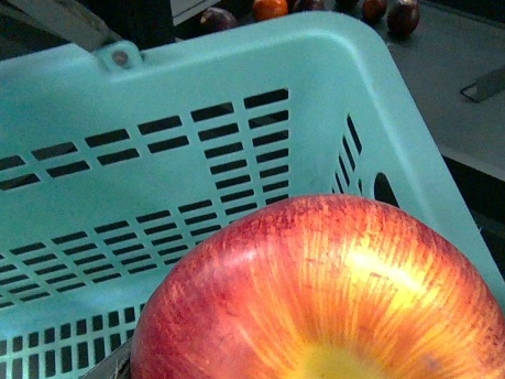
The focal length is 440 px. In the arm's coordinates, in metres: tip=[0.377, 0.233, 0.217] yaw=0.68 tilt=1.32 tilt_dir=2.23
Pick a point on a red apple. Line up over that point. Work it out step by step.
Red apple: at (329, 361)
Spot straight below the gripper: (313, 353)
Error right in the picture ≈ -0.002 m
Error up in the picture ≈ -0.017 m
Picture right, in the arm's axes = (cos(yaw), sin(yaw)) = (cos(0.68), sin(0.68)) = (0.778, 0.629)
Picture up, in the arm's axes = (-sin(yaw), cos(yaw)) = (-0.629, 0.778)
Move = error right · picture right + error up · picture up = -0.002 · (0.778, 0.629) + (-0.017) · (-0.629, 0.778) = (0.009, -0.014) m
Goal = tip + move = (0.377, 0.233) + (0.009, -0.014) = (0.386, 0.219) m
Length of the move = √(0.009² + (-0.014)²) = 0.017 m
Lined up to begin with (within 0.02 m)? 0.017 < 0.02, so yes
